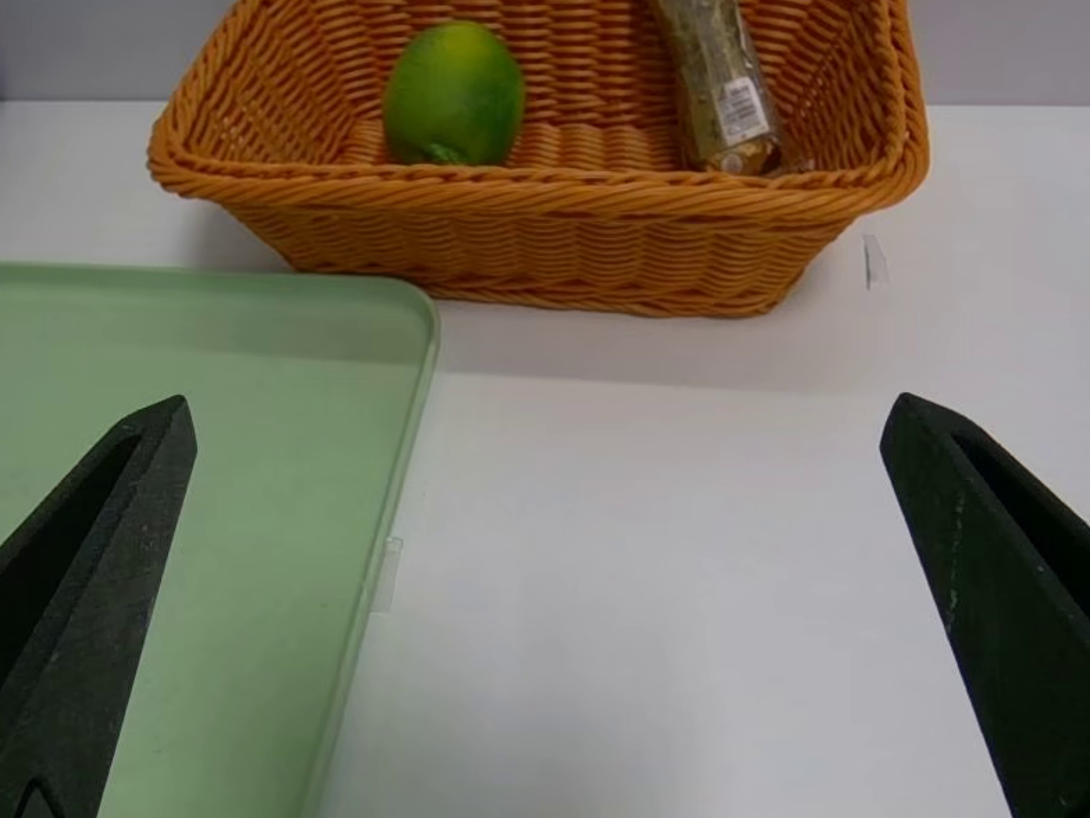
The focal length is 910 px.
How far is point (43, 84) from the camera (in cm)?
56.3
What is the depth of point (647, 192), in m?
0.313
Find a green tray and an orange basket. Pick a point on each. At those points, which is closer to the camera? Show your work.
Green tray: pixel (39, 348), depth: about 42.4 cm
Orange basket: pixel (590, 226), depth: about 34.2 cm
Compare the depths: 34.2 < 42.4
Closer: orange basket
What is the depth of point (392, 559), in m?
0.335
